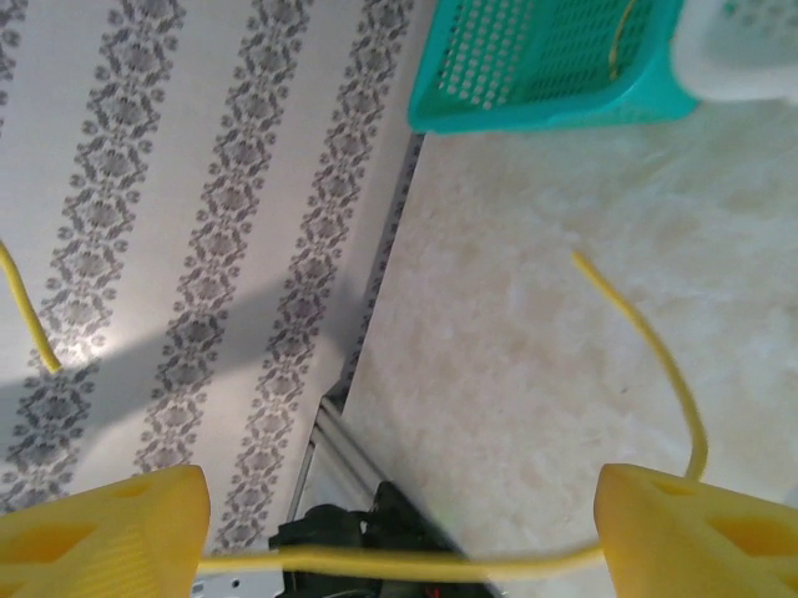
[request] Need to align with the white basket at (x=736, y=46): what's my horizontal and vertical correction? In centimetres, please. Round it. Digits only. Use signs: + is right and up.
[reply] (17, 8)
[request] Approach-axis distance from fingertips to the white basket, please. In centimetres, please. Round it. Digits only.
[reply] 21
